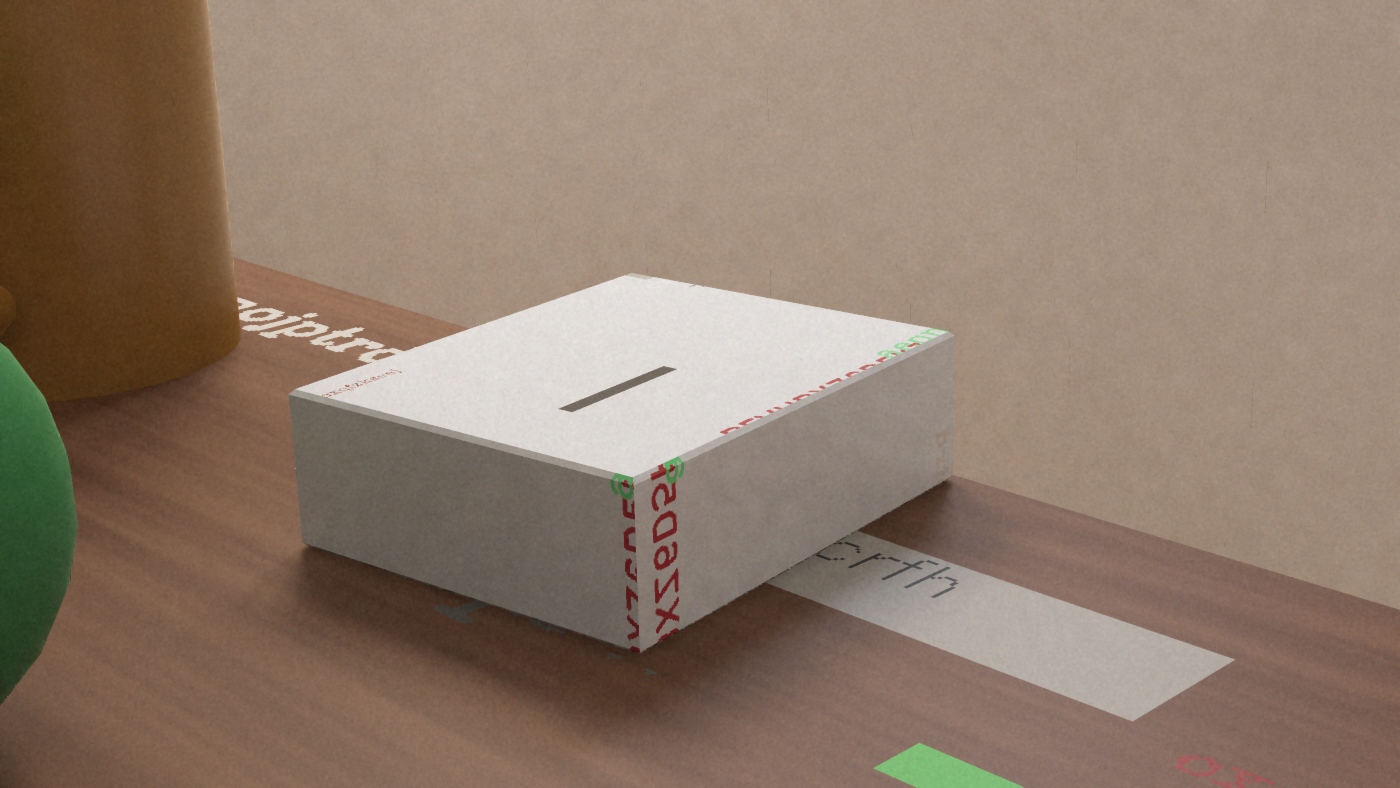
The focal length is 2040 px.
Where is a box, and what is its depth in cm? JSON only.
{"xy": [624, 451], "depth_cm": 29.1}
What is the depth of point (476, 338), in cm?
34.6
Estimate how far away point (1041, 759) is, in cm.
25.8
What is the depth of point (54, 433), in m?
0.257
